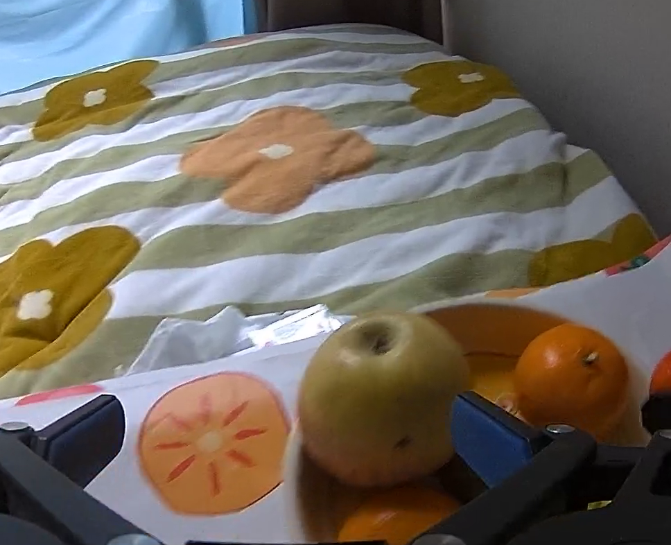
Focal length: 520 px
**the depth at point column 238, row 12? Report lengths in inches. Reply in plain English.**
It's 53.1 inches away.

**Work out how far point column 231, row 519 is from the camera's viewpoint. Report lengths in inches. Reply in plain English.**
It's roughly 8.8 inches from the lens.

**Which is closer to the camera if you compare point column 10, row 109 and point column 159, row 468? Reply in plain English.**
Point column 159, row 468, I think.

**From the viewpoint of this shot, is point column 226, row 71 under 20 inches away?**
no

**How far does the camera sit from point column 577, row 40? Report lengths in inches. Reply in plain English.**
34.5 inches from the camera.

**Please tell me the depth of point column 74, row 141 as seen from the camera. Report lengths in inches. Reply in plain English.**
It's about 33.1 inches away.

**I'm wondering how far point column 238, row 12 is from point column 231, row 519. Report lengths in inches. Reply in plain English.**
Around 56.7 inches.

